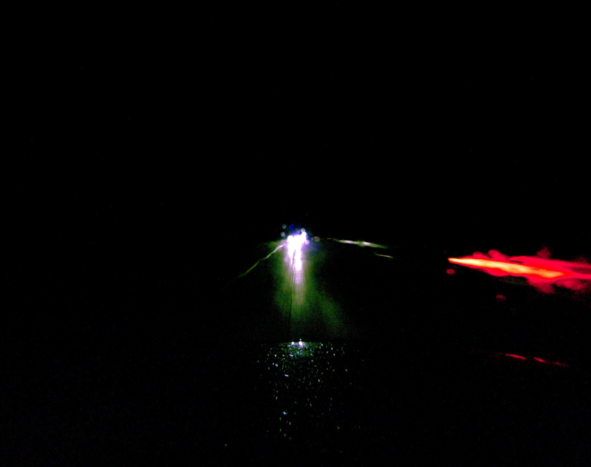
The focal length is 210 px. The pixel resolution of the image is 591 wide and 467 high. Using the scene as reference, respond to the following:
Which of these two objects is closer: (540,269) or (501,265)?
(540,269)

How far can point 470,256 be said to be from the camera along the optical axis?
12.4 feet

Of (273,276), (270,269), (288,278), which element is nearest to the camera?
(288,278)

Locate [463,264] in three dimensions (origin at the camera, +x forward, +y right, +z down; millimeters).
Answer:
(3828, 3080, 524)

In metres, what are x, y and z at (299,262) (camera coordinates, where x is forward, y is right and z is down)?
(12.06, 0.16, 1.57)

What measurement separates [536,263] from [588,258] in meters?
0.53

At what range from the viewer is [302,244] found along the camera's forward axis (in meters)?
32.0

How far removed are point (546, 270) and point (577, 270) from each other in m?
0.25

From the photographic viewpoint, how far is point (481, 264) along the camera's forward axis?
11.4ft

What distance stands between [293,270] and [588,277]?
805 cm

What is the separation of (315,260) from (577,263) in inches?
411

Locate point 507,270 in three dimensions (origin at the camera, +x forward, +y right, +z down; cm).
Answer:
(315, 320, 52)

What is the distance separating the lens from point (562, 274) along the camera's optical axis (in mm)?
2516

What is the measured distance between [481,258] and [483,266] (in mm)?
127

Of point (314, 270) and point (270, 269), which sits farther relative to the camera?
point (270, 269)

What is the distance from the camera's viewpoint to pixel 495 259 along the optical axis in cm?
339

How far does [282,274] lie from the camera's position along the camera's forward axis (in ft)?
28.6

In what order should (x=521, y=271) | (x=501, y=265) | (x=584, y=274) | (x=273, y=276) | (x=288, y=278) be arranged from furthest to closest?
(x=273, y=276), (x=288, y=278), (x=501, y=265), (x=521, y=271), (x=584, y=274)

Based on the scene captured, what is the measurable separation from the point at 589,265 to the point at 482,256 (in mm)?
1210

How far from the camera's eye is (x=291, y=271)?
9.35 meters

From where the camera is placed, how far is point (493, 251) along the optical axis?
136 inches

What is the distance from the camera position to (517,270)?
2956 mm

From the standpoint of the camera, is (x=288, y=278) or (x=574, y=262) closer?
(x=574, y=262)
